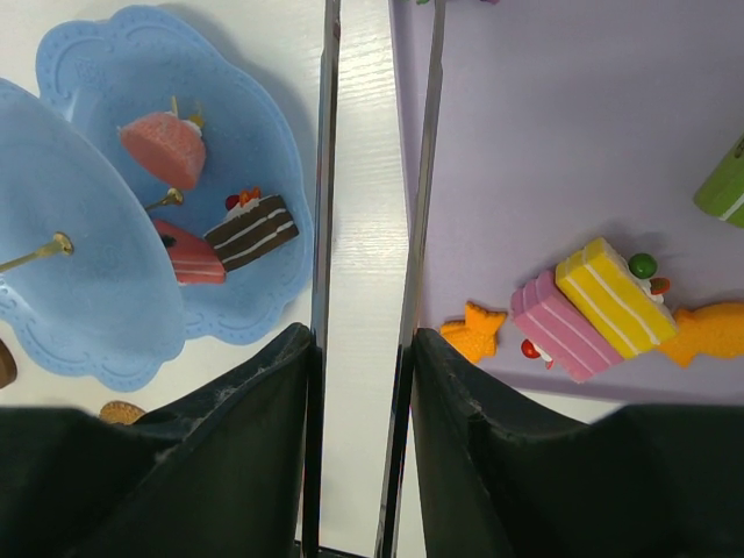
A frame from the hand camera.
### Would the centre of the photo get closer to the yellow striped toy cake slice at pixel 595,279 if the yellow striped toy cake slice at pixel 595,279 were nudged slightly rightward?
no

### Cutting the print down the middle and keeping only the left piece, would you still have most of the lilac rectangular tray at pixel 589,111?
no

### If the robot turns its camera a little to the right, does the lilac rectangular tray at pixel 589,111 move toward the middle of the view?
yes

